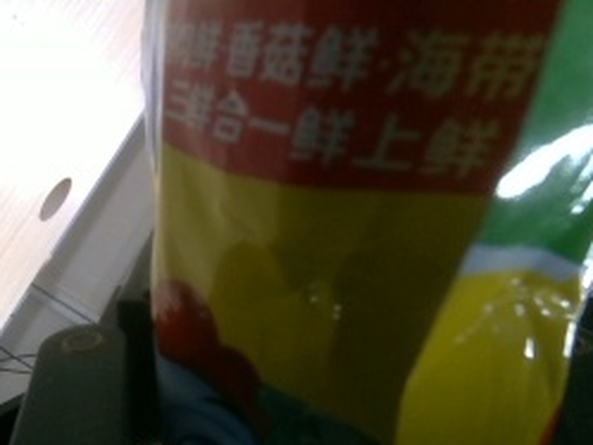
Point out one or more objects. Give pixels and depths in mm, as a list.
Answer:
- bag (360, 196): 55 mm

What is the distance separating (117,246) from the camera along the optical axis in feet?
5.523

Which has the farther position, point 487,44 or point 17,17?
point 17,17

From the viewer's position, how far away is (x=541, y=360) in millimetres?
63

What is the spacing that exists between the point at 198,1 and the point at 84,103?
0.431 m

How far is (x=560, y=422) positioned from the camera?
6.6 cm

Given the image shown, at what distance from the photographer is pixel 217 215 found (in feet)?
0.203

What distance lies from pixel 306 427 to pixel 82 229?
1.742m

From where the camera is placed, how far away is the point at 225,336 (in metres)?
0.064

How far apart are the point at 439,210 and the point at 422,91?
0.012 m

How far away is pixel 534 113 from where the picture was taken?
0.054 m

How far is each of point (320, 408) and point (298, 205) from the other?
25mm

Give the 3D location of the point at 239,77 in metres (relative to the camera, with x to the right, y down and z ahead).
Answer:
(-0.006, -0.016, 0.056)

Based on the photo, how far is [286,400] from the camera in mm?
63

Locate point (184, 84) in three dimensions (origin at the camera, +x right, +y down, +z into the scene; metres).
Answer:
(-0.014, -0.017, 0.062)

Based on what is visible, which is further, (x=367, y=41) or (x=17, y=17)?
(x=17, y=17)

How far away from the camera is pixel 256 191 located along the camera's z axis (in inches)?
2.29
